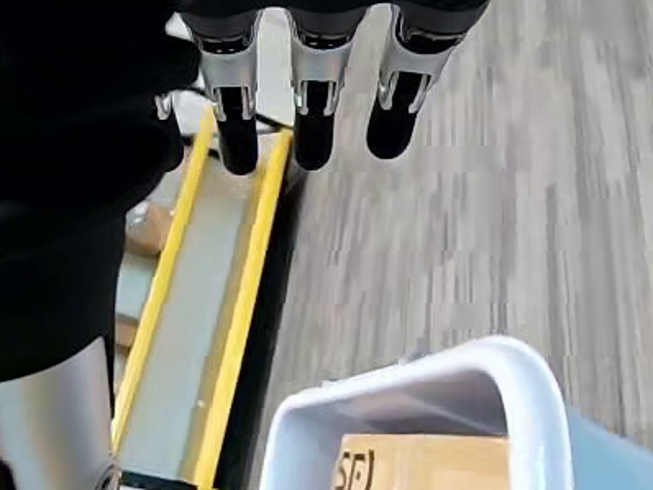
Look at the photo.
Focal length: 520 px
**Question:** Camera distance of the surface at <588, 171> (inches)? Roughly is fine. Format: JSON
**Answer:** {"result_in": 35}

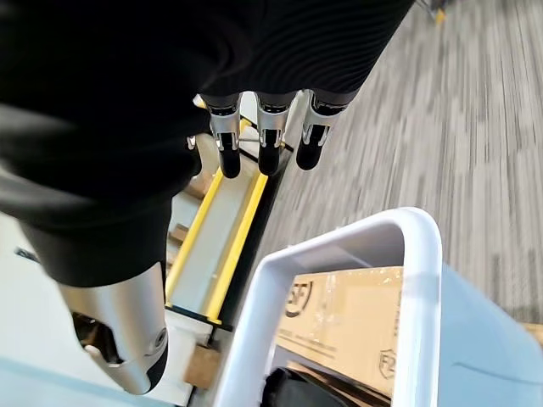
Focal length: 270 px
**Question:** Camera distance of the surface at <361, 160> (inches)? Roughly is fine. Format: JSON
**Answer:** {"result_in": 47}

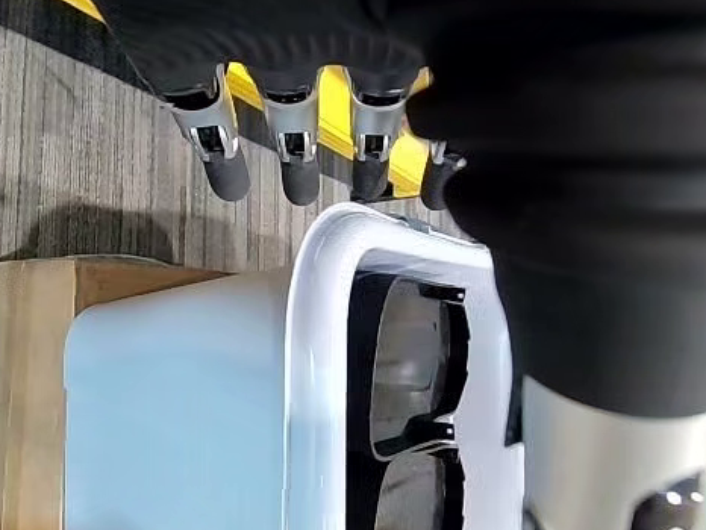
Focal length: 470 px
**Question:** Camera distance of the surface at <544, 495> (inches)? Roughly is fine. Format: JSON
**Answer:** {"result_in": 3}

